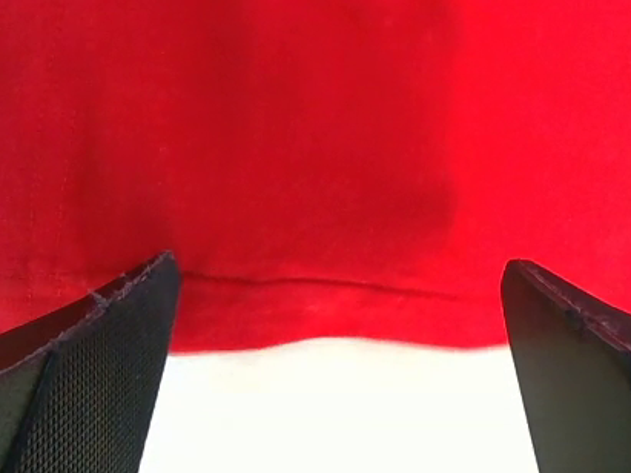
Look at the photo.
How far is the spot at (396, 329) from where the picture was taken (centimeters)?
Somewhere near 18.4 centimeters.
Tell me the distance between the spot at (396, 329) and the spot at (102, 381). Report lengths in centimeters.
Straight line: 9.8 centimeters.
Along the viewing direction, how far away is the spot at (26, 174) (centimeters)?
Maybe 13.7 centimeters.
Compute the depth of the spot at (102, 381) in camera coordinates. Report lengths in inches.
Maybe 4.3 inches.
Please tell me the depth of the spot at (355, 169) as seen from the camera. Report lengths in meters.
Around 0.155 meters.
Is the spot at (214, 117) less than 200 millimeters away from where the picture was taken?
Yes
